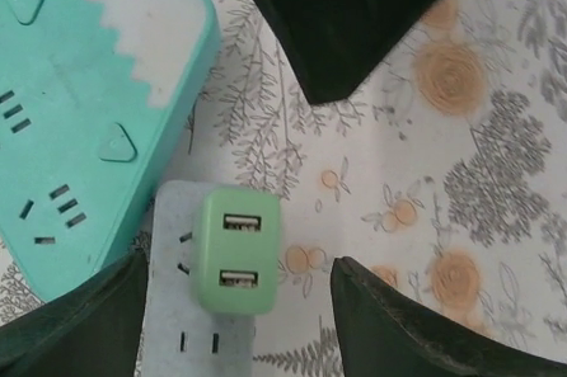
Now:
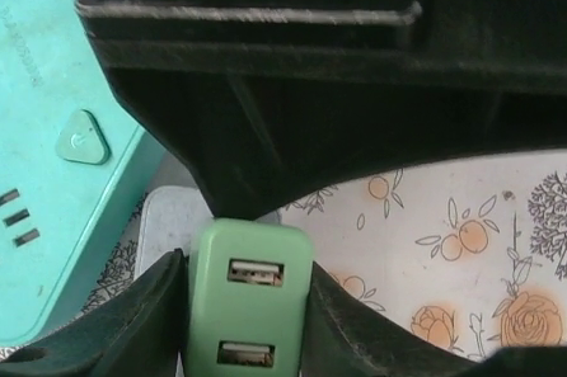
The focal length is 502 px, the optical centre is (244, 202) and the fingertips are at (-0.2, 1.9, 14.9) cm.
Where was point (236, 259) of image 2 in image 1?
[228, 214]
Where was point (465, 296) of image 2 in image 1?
[403, 258]
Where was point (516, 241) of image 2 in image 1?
[438, 214]
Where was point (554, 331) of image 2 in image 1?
[474, 282]
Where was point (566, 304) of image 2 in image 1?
[480, 260]
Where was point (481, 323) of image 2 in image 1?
[417, 278]
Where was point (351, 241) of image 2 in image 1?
[312, 222]
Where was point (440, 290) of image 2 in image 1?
[384, 255]
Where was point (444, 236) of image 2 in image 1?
[383, 213]
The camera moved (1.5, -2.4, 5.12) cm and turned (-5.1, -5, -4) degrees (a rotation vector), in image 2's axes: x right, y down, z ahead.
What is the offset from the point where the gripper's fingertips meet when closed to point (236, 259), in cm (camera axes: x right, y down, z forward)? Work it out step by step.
In image 1: (228, 214)
Lens distortion: small
With the camera's turn undone = (228, 214) rotated by (5.1, 5, 4) degrees = (273, 170)
Disparity in y = 170 - 259 = -89 px
Pixels from centre = 170 - 202 = -32 px
Depth = (focal length · move down - pixels from centre · move ahead) / disparity = (502 · (-2.4) - (-32) · 5.12) / (-89) = (-1204.8 - (-163.84)) / (-89) = -1040.96 / (-89) = 11.7 cm
Right of the camera = (x - centre x) · depth / focal length = (236 - 244) · 11.7 / 502 = -0.2 cm
Down from the camera = (y - centre y) · depth / focal length = (259 - 202) · 11.7 / 502 = 1.3 cm
Offset = (right, down, depth) - fingertips = (-0.2, 1.3, 11.7) - (-0.2, 1.9, 14.9) = (0.0, -0.6, -3.2) cm
Between the fingers? no
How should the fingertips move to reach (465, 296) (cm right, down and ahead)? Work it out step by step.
In image 1: (403, 258)
Lens distortion: small
With the camera's turn undone = (403, 258) rotated by (5.1, 5, 4) degrees = (448, 227)
Disparity in y = 227 - 296 = -69 px
Pixels from centre = 227 - 202 = 25 px
Depth = (focal length · move down - pixels from centre · move ahead) / disparity = (502 · (-2.4) - 25 · 5.12) / (-69) = (-1204.8 - 128) / (-69) = -1332.8 / (-69) = 19.3 cm
Right of the camera = (x - centre x) · depth / focal length = (465 - 244) · 19.3 / 502 = 8.5 cm
Down from the camera = (y - centre y) · depth / focal length = (296 - 202) · 19.3 / 502 = 3.6 cm
Offset = (right, down, depth) - fingertips = (8.5, 3.6, 19.3) - (-0.2, 1.9, 14.9) = (8.7, 1.7, 4.4) cm
Between the fingers? no
